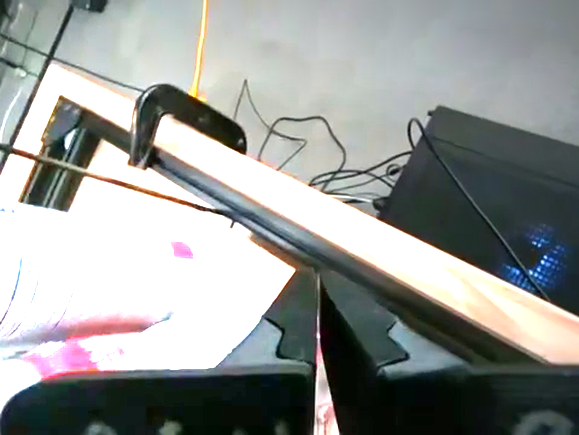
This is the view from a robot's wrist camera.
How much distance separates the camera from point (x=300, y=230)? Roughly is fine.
About 26 cm.

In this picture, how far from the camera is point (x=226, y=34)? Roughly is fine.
About 162 cm.

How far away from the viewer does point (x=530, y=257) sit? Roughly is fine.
About 47 cm.

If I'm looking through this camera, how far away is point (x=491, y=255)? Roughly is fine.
About 49 cm.

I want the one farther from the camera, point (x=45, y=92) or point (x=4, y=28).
Point (x=4, y=28).

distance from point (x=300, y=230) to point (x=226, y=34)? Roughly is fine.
About 159 cm.

